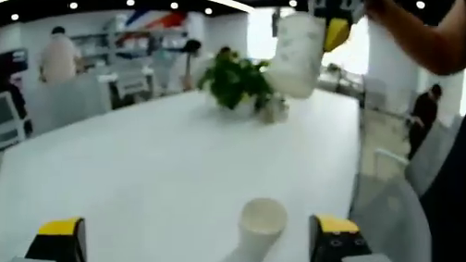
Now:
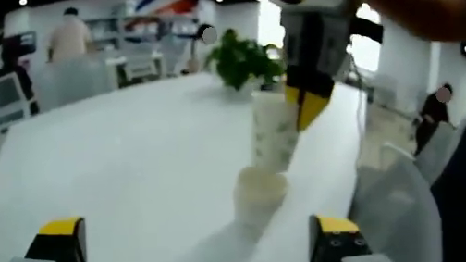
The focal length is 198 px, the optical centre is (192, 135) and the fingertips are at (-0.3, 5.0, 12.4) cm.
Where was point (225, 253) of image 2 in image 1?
out of view
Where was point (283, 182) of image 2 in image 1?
[283, 212]
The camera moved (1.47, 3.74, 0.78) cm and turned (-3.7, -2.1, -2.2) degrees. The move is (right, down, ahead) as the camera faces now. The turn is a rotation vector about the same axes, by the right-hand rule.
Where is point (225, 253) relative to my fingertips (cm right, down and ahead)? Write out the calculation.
In image 1: out of view, so can't triangulate
Depth ≈ 25.6 cm
Right of the camera ≈ 4.9 cm
Down from the camera ≈ 17.7 cm
Offset = (right, down, depth) - fingertips = (4.9, 17.7, 25.6) - (-0.3, 5.0, 12.4) = (5.2, 12.7, 13.2) cm
Would closing now pinch that exact spot? no
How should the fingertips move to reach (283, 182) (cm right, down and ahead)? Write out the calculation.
In image 1: (283, 212)
Lens distortion: too large to triangulate
Depth ≈ 24.6 cm
Right of the camera ≈ 12.5 cm
Down from the camera ≈ 6.5 cm
Offset = (right, down, depth) - fingertips = (12.5, 6.5, 24.6) - (-0.3, 5.0, 12.4) = (12.8, 1.5, 12.2) cm
Would closing now pinch that exact spot? no
